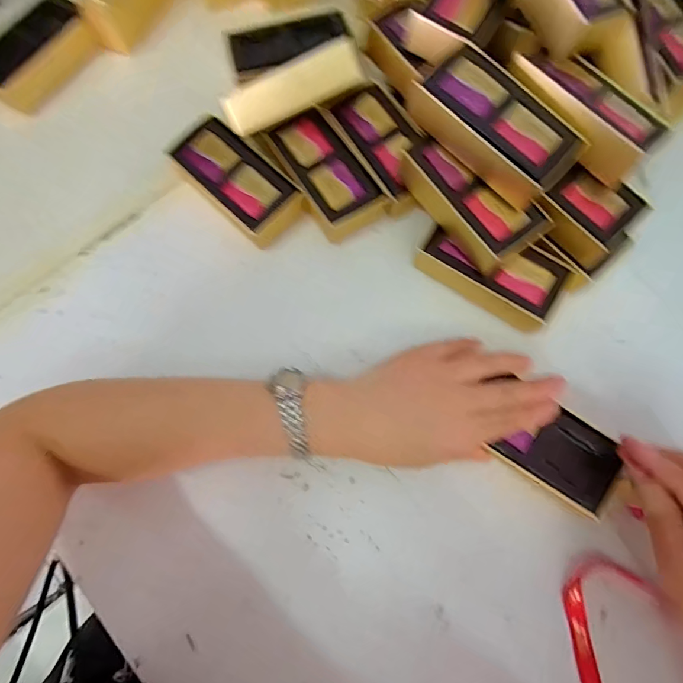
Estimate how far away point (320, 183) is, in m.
0.347
